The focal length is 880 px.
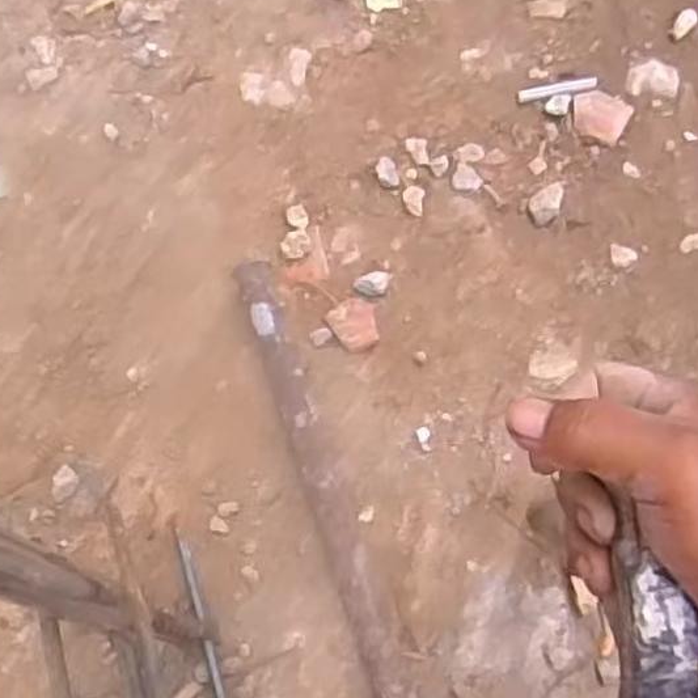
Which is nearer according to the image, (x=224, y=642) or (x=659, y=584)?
(x=659, y=584)

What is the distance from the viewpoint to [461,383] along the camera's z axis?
0.602 meters

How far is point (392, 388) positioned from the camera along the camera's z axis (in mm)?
602

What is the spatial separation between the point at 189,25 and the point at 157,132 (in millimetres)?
98

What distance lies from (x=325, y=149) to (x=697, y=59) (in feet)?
0.976

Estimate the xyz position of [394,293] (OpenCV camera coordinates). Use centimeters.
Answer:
(3.3, -3.9, 62.5)

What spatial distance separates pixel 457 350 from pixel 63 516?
28.4cm

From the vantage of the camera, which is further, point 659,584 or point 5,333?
point 5,333

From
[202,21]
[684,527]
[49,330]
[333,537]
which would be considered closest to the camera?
[684,527]

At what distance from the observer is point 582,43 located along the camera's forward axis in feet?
2.251

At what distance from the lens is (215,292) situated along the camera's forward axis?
0.618 m

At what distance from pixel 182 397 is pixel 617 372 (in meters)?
0.347

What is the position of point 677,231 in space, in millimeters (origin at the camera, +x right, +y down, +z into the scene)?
(238, -85, 636)

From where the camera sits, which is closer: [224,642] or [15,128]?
[224,642]

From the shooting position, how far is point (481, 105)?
0.677m

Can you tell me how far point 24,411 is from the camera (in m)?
0.602

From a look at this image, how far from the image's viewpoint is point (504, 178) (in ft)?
2.157

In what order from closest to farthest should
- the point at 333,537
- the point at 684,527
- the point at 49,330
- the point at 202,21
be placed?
1. the point at 684,527
2. the point at 333,537
3. the point at 49,330
4. the point at 202,21

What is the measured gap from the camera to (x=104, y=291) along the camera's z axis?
2.041ft

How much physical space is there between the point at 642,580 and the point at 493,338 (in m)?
0.334

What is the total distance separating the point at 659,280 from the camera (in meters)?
0.626

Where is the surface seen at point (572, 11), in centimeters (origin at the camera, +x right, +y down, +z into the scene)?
(17.8, -26.8, 69.5)

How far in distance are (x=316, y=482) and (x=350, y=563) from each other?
0.054 metres
